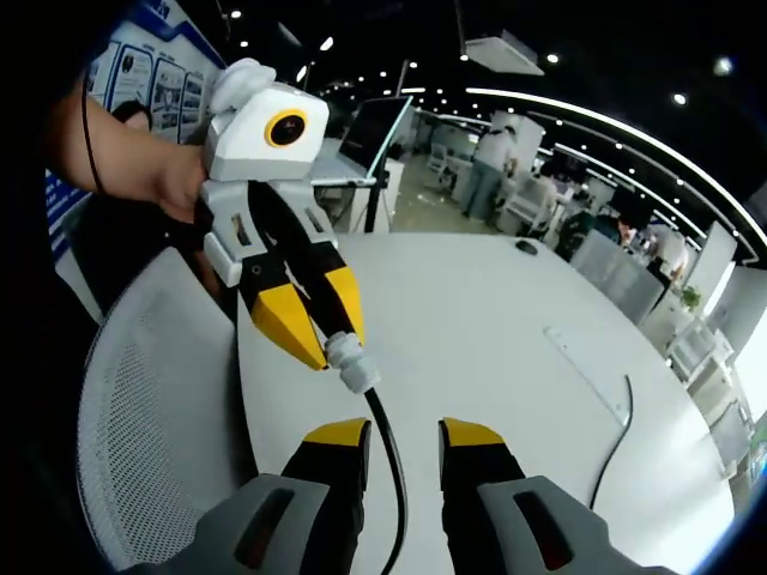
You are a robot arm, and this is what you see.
Can you estimate how wide the gland actually is, in metres?
=> Around 0.016 meters.
What depth does the camera see the gland at, in metres?
=> Around 0.118 meters.
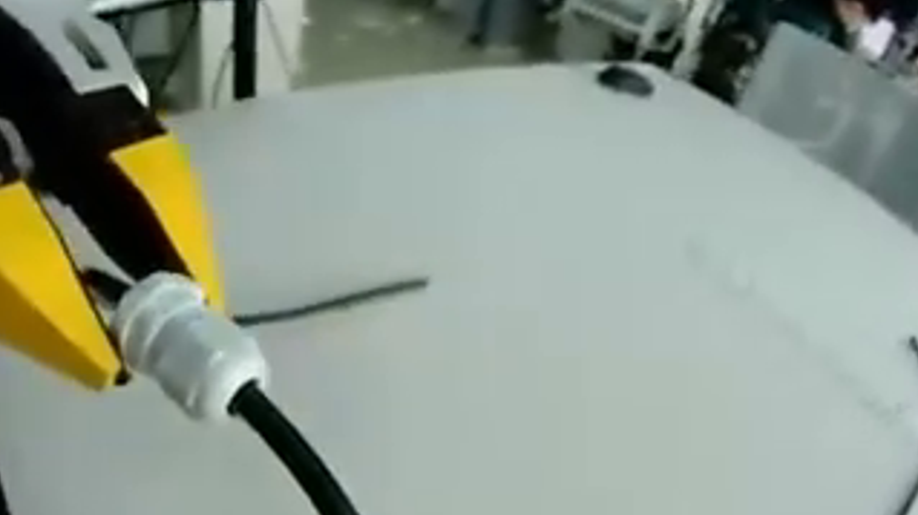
What depth does the camera see the gland at, in metres?
=> Around 0.109 meters.
